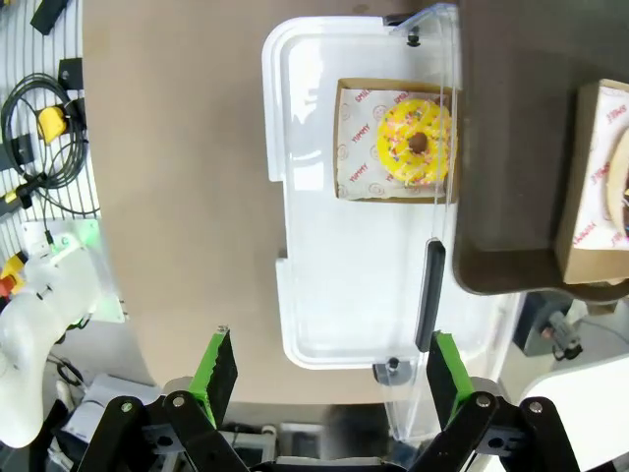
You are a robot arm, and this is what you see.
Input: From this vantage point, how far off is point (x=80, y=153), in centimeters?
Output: Approx. 53.6 cm
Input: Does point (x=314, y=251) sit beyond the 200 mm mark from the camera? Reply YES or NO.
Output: YES
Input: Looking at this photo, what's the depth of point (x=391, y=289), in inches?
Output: Approx. 18.4 in
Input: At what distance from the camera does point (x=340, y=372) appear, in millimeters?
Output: Approx. 545 mm
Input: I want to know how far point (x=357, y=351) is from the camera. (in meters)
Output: Approx. 0.513 m
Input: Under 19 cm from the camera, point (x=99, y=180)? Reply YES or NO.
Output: NO
